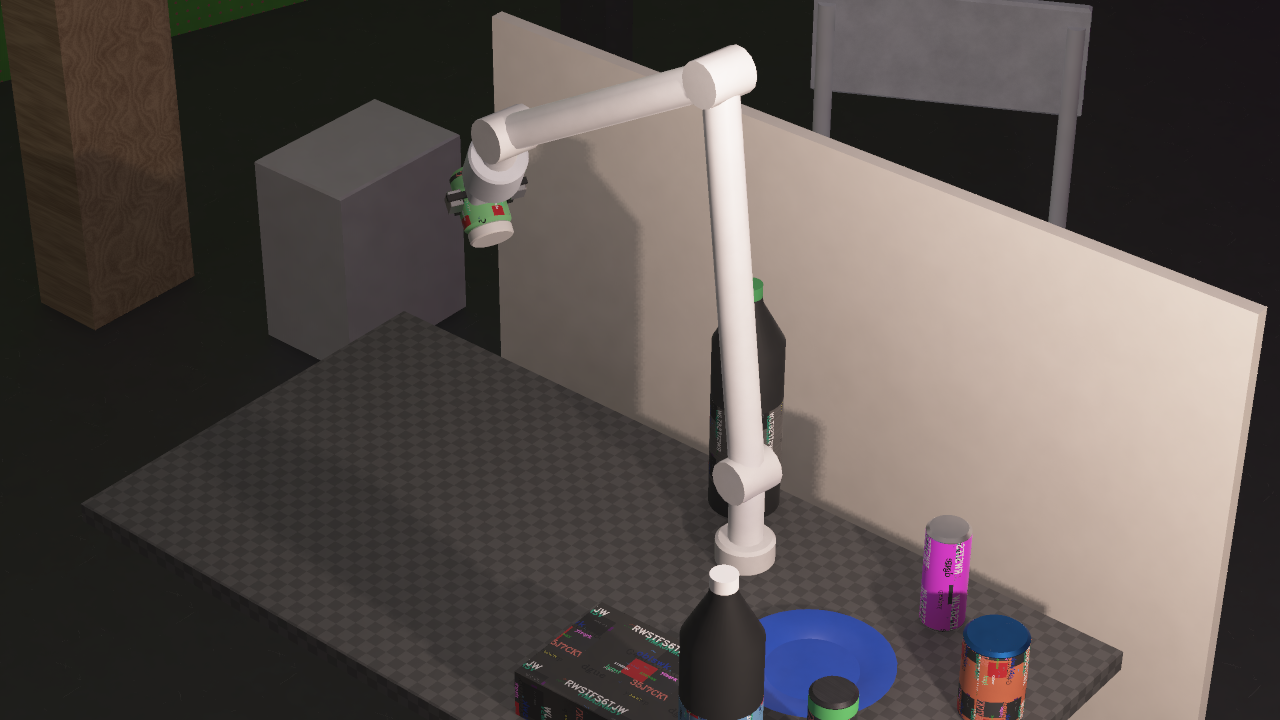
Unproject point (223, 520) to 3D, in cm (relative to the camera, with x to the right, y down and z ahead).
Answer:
(-50.5, 19.4, 339.4)

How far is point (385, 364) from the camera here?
12.077ft

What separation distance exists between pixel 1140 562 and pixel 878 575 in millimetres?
337

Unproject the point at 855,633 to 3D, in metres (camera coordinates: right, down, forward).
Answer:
(0.246, 0.312, 3.201)

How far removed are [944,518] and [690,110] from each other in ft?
2.26

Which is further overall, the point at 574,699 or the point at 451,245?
the point at 451,245

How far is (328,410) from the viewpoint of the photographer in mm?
3591

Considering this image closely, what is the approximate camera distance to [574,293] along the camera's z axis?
386.4cm

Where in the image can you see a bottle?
[722,655]

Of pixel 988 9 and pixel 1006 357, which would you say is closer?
pixel 1006 357

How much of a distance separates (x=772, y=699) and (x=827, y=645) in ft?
0.41

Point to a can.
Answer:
(993,669)

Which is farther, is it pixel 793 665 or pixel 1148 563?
pixel 1148 563

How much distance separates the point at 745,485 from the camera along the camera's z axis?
322.9 centimetres

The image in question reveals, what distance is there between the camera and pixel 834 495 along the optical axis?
3.70m

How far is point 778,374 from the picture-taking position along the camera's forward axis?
3302 millimetres

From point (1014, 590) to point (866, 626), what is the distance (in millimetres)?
412

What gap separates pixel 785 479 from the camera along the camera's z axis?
374.8 centimetres

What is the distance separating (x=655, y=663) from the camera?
3075 millimetres
